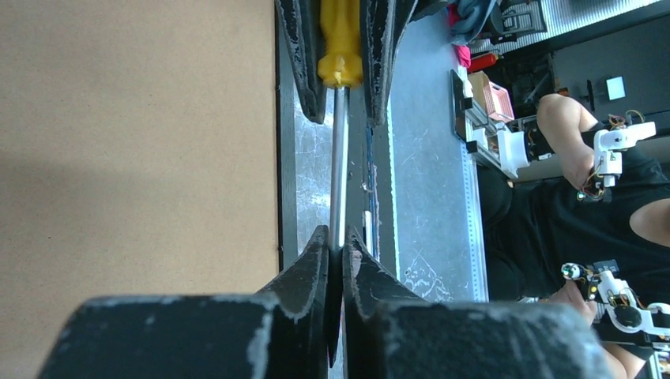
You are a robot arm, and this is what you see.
1. What's the approach distance from the fingertips to the screwdriver?
1.5 centimetres
2. What lateral correction lines the TCP up with the screwdriver?
right by 0.2 centimetres
